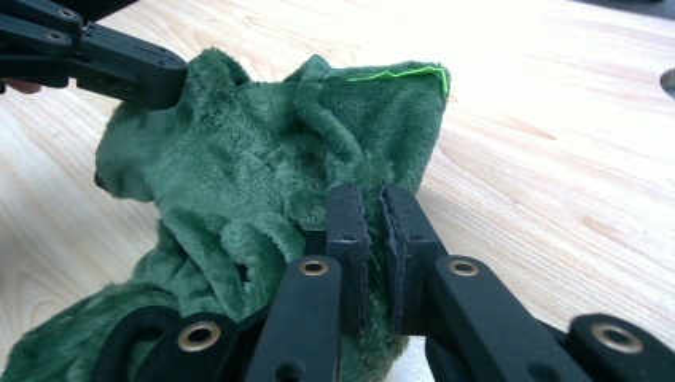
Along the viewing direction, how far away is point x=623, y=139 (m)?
Approximately 0.222 metres.
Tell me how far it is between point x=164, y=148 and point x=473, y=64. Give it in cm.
Approximately 24.4 centimetres.
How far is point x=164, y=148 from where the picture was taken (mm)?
Approximately 161 millimetres.
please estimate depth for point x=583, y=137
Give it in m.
Approximately 0.226 metres.
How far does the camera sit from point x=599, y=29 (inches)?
Approximately 11.6 inches.
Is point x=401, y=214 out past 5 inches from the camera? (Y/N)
N.
